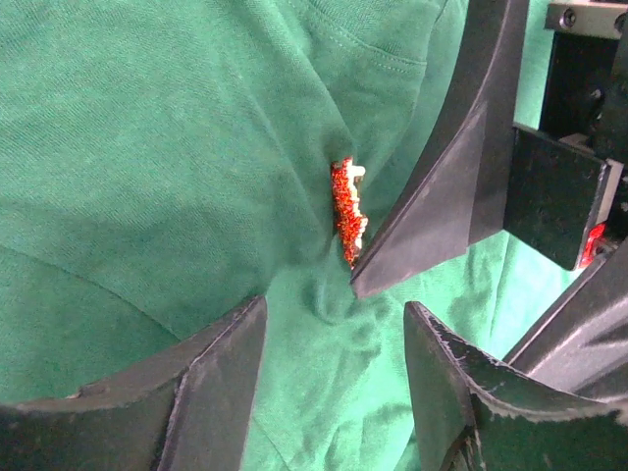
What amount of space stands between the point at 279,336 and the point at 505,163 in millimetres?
117

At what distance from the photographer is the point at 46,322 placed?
126 millimetres

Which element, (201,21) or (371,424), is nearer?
(201,21)

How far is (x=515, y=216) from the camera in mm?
173

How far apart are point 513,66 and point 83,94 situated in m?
0.14

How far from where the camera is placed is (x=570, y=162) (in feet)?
0.46

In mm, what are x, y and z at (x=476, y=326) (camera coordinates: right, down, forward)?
(108, 60, 271)

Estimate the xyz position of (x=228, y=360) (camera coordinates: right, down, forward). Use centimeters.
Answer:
(-2.0, 3.0, 10.3)

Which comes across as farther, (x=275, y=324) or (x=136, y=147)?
(x=275, y=324)

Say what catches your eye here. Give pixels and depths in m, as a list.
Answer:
- brooch (348, 208): 0.176 m

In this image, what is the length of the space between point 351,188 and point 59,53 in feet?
0.34

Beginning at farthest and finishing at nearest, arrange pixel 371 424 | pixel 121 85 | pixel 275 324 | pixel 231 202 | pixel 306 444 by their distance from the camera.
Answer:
pixel 371 424 > pixel 306 444 > pixel 275 324 > pixel 231 202 > pixel 121 85

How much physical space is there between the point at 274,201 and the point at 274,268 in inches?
1.07

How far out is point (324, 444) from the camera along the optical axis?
20.3cm

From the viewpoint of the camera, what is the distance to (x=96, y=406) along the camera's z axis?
0.06 meters

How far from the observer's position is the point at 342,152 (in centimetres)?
18.4

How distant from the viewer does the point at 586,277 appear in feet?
0.34

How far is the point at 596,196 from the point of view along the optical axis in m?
0.14
